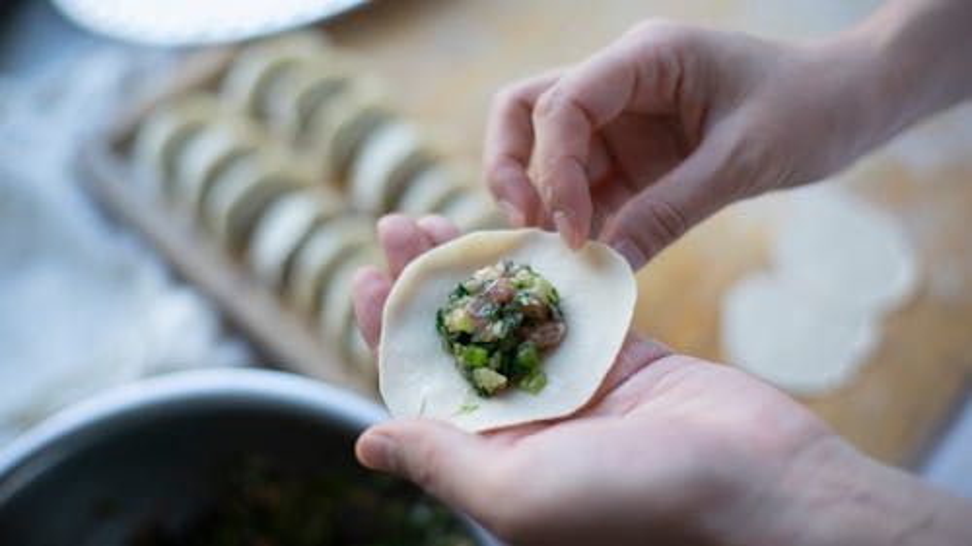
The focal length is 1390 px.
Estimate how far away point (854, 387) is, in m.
0.601
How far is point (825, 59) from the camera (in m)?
0.503
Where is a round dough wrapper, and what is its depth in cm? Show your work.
Location: (564, 366)
Opposite edges: (380, 366), (636, 292)
Size in the image = sqrt((636 - 380)^2 + (366 - 292)^2) = 266 px
True size: about 9.0 cm
Distance = focal length * true size / size in the image = 1390 * 9.0 / 266 = 47.0 cm
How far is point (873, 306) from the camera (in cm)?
62.0
